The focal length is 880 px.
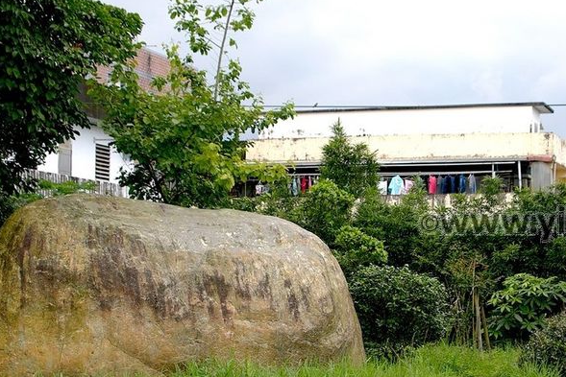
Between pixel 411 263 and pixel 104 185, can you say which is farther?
pixel 104 185

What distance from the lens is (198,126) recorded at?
13963mm

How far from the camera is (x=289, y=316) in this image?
11517 millimetres

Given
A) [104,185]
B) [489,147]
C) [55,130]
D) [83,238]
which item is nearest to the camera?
[83,238]

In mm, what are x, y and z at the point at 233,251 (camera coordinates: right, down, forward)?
(-651, 831, 11609)

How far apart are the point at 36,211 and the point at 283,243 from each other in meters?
3.30

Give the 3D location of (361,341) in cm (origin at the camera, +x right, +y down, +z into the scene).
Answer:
(115, 223, 1280)

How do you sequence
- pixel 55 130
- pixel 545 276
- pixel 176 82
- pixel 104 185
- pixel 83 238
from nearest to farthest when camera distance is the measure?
pixel 83 238
pixel 55 130
pixel 176 82
pixel 545 276
pixel 104 185

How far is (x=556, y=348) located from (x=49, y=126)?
25.5 feet

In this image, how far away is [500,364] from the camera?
14484 mm

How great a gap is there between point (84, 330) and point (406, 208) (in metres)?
10.3

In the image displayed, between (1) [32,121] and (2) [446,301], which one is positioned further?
(2) [446,301]

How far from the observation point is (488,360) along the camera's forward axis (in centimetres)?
1497

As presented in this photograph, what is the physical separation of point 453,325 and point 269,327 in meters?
7.46

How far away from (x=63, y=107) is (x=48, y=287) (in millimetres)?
3182

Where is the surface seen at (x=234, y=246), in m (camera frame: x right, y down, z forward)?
(-0.63, 0.76, 11.73)

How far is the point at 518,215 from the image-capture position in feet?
60.5

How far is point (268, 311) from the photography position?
11.4 metres

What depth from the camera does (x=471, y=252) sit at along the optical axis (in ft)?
60.7

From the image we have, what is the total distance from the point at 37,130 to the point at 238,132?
11.0 feet

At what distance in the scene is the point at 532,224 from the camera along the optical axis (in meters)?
18.3

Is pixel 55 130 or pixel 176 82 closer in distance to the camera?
pixel 55 130

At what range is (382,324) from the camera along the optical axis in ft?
50.1
